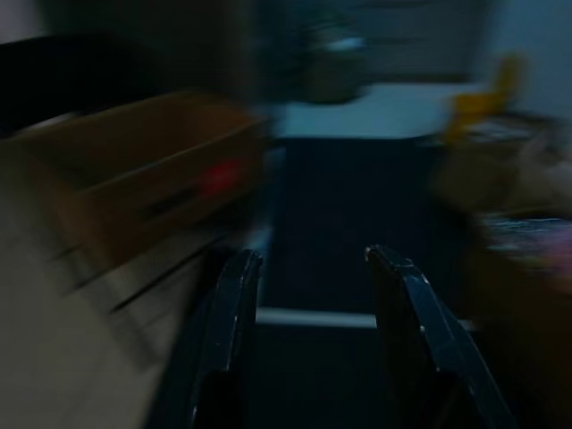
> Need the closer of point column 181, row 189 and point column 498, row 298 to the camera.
Point column 181, row 189
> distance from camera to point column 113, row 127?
88.0 centimetres
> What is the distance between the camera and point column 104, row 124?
86.5 centimetres
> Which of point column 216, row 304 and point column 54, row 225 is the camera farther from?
Point column 54, row 225
